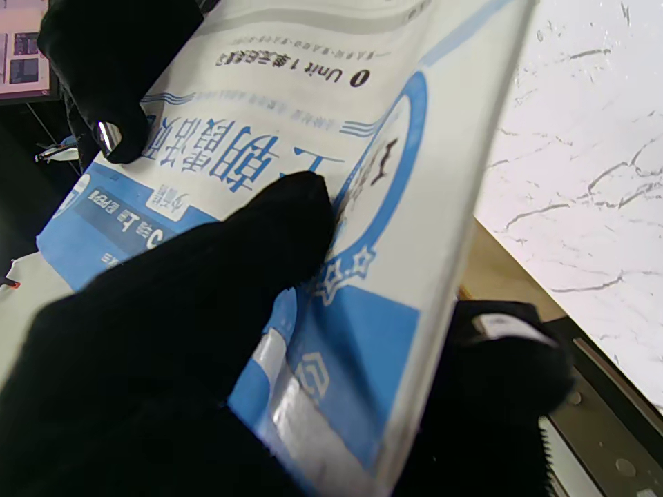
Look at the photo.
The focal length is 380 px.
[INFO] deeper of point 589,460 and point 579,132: point 589,460
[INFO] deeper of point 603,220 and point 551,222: point 551,222
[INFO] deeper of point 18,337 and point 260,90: point 18,337
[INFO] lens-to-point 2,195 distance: 319.9 centimeters
